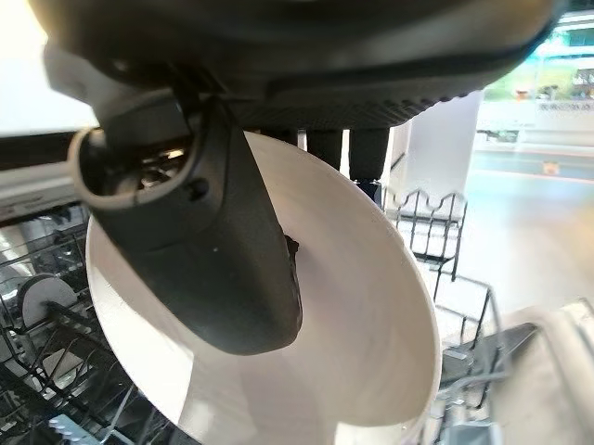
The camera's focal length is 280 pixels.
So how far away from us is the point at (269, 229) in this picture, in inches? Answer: About 2.9 in.
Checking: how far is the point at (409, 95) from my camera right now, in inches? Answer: About 2.4 in.
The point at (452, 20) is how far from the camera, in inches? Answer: About 1.7 in.
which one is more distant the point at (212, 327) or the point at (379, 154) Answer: The point at (379, 154).
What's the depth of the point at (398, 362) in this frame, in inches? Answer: About 4.7 in.
